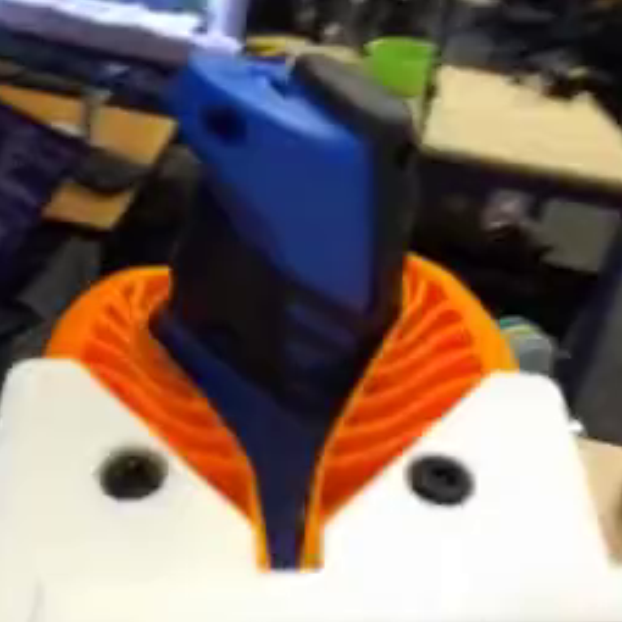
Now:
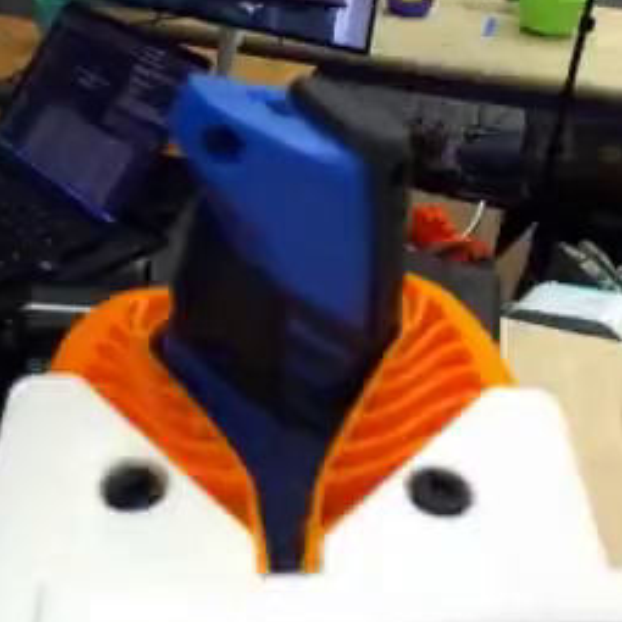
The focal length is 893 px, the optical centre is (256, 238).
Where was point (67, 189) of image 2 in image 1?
out of view
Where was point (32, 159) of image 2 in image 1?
out of view
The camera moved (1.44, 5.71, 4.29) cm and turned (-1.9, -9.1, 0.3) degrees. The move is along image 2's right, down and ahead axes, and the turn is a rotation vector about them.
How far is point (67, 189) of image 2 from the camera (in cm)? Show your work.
Match in image 1: out of view, so can't triangulate
Depth ≈ 108.3 cm
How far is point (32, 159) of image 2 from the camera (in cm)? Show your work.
Match in image 1: out of view, so can't triangulate
Depth ≈ 115.1 cm
